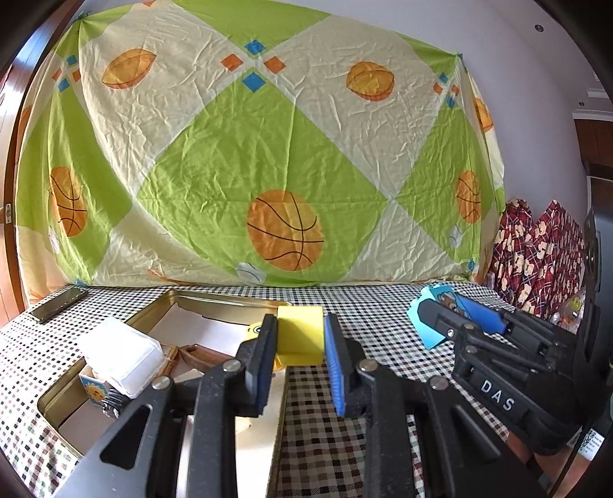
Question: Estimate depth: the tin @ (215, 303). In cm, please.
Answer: 33.1 cm

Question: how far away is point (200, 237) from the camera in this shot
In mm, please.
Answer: 425 mm

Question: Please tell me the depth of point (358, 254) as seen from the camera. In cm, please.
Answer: 50.1 cm

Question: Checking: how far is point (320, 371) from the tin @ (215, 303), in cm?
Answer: 18.2 cm

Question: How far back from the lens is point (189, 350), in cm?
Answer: 23.7 cm

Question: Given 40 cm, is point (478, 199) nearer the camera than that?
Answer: nope

